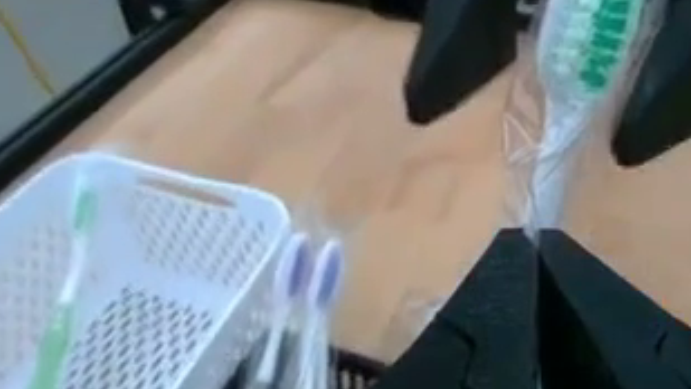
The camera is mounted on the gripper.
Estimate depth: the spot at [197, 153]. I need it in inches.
Around 21.2 in
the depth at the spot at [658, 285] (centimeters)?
Around 39.3 cm
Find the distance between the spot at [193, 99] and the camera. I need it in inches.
Around 23.0 in
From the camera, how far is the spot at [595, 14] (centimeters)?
Around 12.5 cm
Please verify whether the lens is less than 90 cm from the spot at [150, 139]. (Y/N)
Y
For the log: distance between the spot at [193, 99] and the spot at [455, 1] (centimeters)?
Around 44.5 cm
